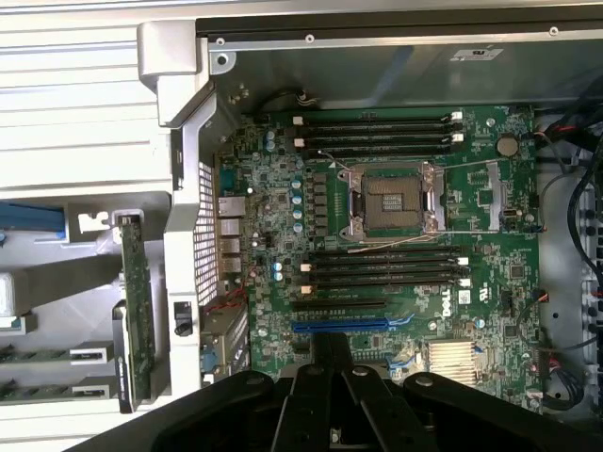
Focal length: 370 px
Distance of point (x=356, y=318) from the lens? Around 35.8 cm
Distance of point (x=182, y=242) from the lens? Around 20.6 cm
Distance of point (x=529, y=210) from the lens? Around 35.2 cm
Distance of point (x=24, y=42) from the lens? Around 37.7 cm
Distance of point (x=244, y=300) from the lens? Around 34.7 cm
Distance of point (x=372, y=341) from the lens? Around 36.0 cm
